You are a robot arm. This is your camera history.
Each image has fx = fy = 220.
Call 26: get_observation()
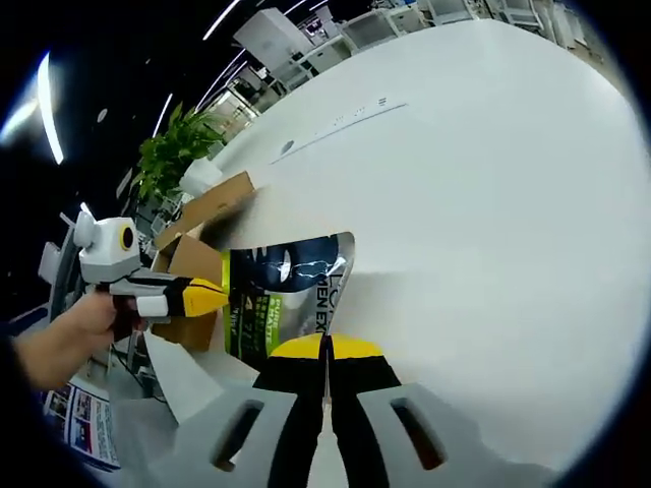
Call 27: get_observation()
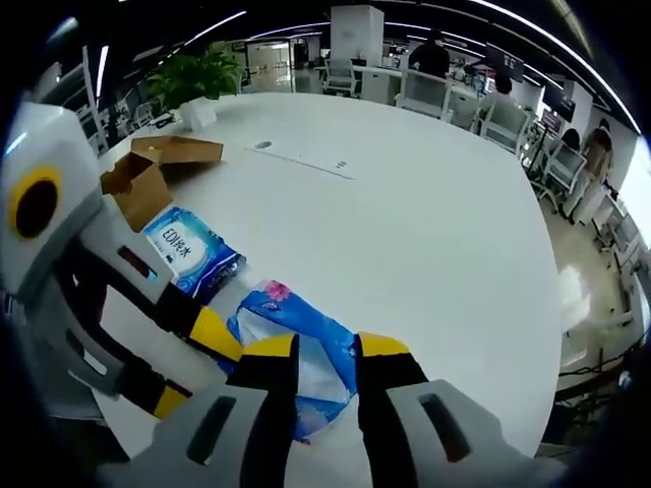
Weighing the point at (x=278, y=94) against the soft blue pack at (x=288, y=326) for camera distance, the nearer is the soft blue pack at (x=288, y=326).
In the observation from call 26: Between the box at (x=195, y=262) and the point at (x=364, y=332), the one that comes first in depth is the point at (x=364, y=332).
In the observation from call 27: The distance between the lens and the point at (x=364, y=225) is 29cm.
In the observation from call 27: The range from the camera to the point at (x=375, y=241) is 27cm.
